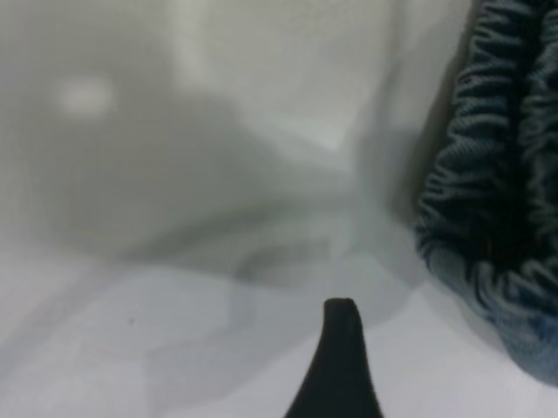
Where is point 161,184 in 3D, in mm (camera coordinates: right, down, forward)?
(-26, -7, 114)

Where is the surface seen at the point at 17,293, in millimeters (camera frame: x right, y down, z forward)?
(-53, 16, 107)

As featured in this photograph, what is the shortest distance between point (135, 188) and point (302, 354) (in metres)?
0.063

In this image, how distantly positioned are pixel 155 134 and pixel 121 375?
0.180 feet

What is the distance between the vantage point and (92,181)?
108 millimetres

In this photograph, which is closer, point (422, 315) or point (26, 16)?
point (26, 16)

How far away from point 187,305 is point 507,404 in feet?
0.404

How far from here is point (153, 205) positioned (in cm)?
11.4

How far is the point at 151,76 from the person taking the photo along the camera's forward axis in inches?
4.26

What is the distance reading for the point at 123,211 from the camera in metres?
0.112

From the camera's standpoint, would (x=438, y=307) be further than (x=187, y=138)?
Yes

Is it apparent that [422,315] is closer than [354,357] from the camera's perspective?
No

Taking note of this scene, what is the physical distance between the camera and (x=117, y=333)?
4.65 inches

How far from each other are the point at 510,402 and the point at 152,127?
152mm

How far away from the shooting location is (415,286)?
0.500 ft

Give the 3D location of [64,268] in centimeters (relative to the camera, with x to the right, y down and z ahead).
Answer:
(-4.5, 1.1, 11.0)

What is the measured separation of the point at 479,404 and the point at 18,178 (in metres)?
0.153

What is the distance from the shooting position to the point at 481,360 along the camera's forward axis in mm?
172

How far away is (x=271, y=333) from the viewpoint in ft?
0.444

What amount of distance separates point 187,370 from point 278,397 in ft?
0.092

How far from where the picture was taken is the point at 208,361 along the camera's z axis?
13.0 cm
